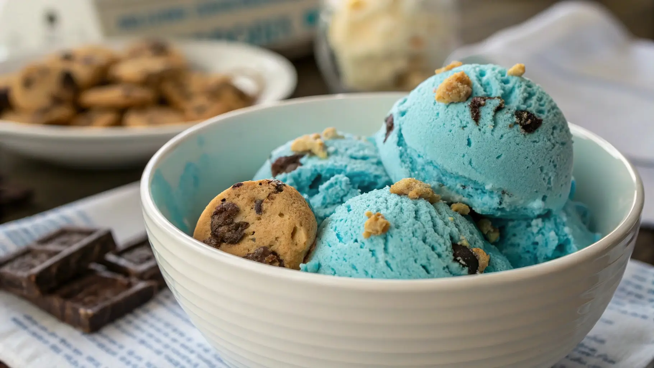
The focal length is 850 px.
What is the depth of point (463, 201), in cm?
25.3
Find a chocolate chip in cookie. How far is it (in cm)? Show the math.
Position in the image: (227, 224)
Endpoints: (227, 202), (227, 243)
Size in the image = 243 - 202 = 41 px
True size ~ 1.2 cm
Depth = focal length * true size / size in the image = 850 * 1.2 / 41 = 24.9 cm
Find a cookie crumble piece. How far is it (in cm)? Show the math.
Position in the image: (414, 189)
Endpoints: (390, 185), (440, 196)
Size in the image = sqrt((440 - 390)**2 + (196 - 185)**2) = 51 px
True size ~ 1.4 cm
Depth = focal length * true size / size in the image = 850 * 1.4 / 51 = 23.3 cm
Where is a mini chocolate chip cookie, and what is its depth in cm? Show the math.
Position in the image: (259, 223)
Endpoints: (201, 216), (316, 229)
Size in the image = sqrt((316 - 201)**2 + (229 - 216)**2) = 116 px
True size ~ 3.2 cm
Depth = focal length * true size / size in the image = 850 * 3.2 / 116 = 23.4 cm
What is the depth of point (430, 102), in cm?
25.6
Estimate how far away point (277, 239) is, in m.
0.233
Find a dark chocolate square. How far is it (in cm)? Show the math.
Position in the image: (94, 298)
Endpoints: (9, 290), (156, 290)
Size in the image = 156 - 9 = 147 px
True size ~ 4.9 cm
Depth = focal length * true size / size in the image = 850 * 4.9 / 147 = 28.3 cm
